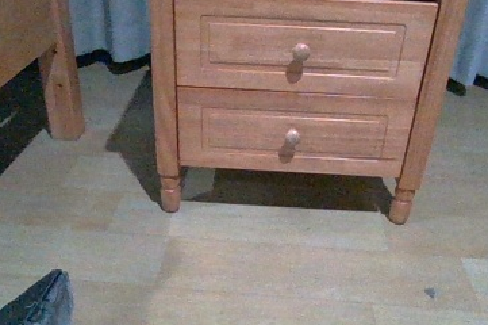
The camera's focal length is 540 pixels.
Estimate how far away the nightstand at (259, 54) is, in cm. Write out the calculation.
Real size ≈ 42.9 cm
Endpoints: (153, 49), (450, 64)
Size in pixels = √((450 - 153)² + (64 - 49)²) = 297 px
Distance = focal length · real size / size in pixels = 540 · 42.9 / 297 = 78.0 cm
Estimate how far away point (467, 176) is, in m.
1.086
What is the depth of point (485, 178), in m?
1.082
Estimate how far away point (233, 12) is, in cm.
75.6
